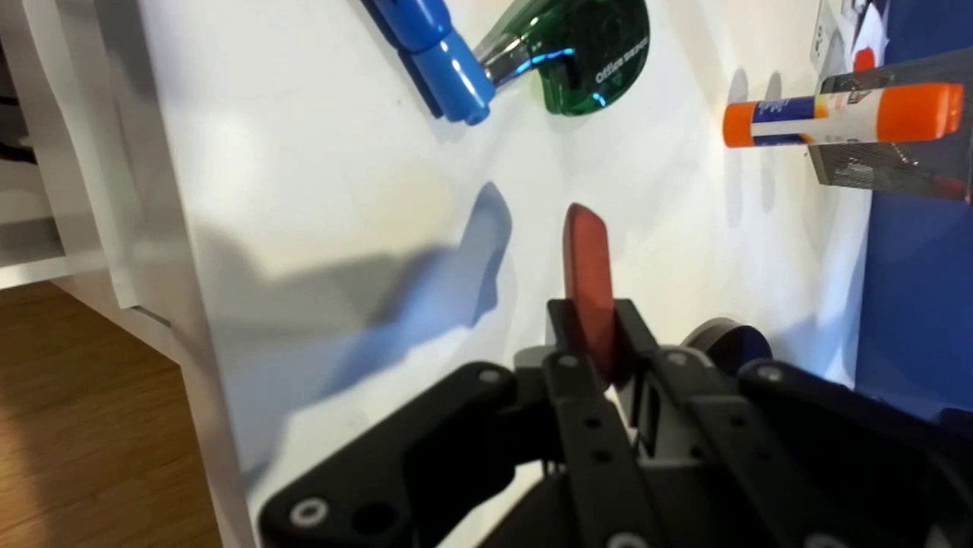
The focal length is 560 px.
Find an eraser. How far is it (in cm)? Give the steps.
Location: (587, 266)
Edge pixels: (566, 295), (612, 291)
Apparent size = √((612 - 566)² + (295 - 291)²) = 46 px
Physical size ≈ 1.3 cm
Depth = focal length × physical size / apparent size = 560 × 1.3 / 46 = 15.8 cm
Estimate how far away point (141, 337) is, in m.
0.27
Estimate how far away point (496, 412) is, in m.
0.12
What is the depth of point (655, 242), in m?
0.30
